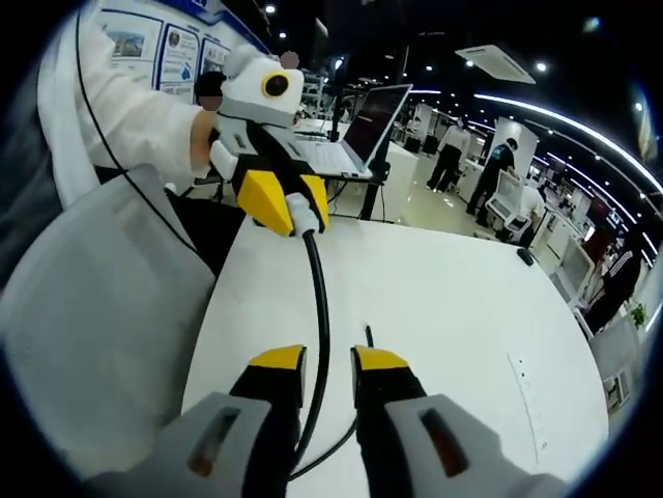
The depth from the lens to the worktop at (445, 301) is 0.407 metres.
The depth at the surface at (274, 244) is 0.463 metres.
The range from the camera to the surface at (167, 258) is 0.264 metres.
